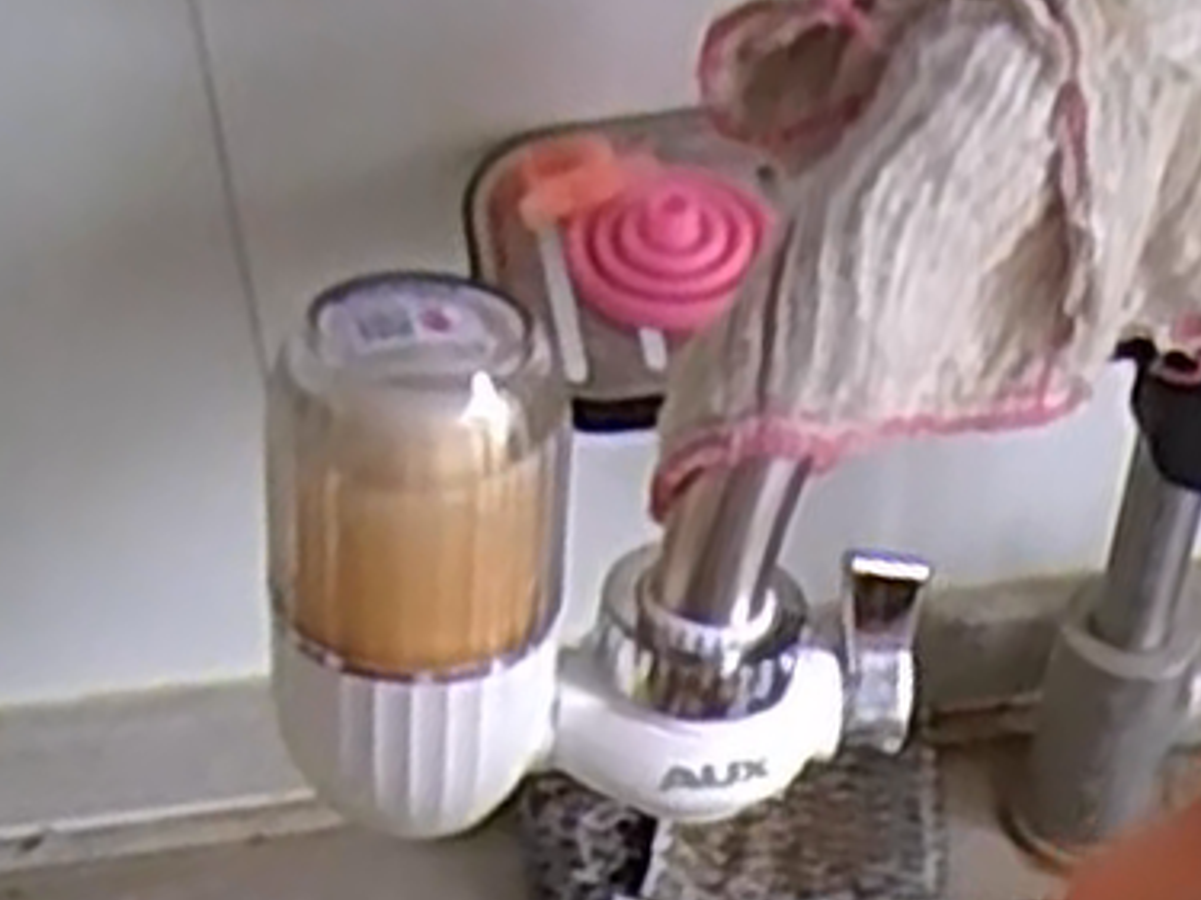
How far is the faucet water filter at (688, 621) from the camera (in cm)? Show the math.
Edges: (268, 561), (927, 565)
Actual size ≈ 13.0 cm
Apparent size = √((927 − 268)² + (565 − 561)²) = 659 px
Focal length ≈ 2220 px
Distance from the camera = focal length × actual size ÷ apparent size = 2220 × 13.0 ÷ 659 = 43.8 cm
